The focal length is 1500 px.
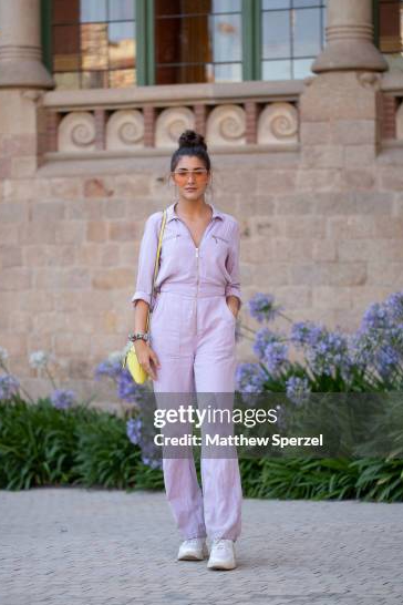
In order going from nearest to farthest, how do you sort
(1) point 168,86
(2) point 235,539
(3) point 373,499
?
(2) point 235,539, (3) point 373,499, (1) point 168,86

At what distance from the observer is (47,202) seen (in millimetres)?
13701

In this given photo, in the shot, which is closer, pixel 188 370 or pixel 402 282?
pixel 188 370

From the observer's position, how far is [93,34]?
47.8 ft

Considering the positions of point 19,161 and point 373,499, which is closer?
point 373,499

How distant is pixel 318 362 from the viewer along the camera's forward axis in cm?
1022

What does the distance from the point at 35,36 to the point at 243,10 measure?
1.95m

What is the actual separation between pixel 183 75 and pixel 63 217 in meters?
1.87

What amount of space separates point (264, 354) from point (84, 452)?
151cm

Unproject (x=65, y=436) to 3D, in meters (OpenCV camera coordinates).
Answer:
(-1.01, 0.99, 11.08)

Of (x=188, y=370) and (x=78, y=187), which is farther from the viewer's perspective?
(x=78, y=187)

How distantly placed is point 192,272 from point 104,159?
275 inches

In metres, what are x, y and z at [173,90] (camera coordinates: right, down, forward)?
(-0.25, -1.88, 13.29)

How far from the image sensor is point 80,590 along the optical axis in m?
6.27

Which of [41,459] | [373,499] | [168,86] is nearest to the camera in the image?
[373,499]

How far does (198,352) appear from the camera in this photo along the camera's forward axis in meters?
6.76

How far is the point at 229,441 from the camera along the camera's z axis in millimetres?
6731

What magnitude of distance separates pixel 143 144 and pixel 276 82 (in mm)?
1367

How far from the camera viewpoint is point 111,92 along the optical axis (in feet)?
44.3

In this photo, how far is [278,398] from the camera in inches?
405

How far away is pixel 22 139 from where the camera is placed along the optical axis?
1373 centimetres

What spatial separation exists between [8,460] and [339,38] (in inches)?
186

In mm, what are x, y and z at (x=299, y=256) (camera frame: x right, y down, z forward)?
(844, -396, 12899)
